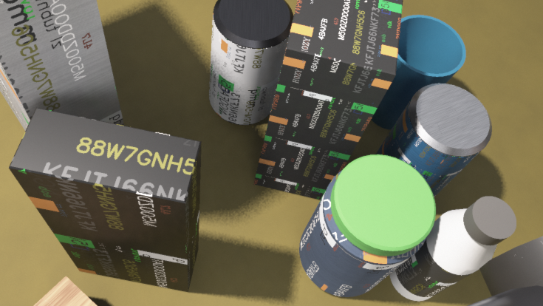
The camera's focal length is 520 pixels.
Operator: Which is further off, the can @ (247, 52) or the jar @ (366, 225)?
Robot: The can
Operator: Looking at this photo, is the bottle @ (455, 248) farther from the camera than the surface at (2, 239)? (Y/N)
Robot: N
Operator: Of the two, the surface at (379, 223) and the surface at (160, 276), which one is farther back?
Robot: The surface at (160, 276)
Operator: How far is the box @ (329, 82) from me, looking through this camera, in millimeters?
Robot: Approximately 332 millimeters
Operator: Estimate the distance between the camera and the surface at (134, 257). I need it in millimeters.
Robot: Approximately 361 millimeters
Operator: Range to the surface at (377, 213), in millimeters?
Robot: Approximately 346 millimeters
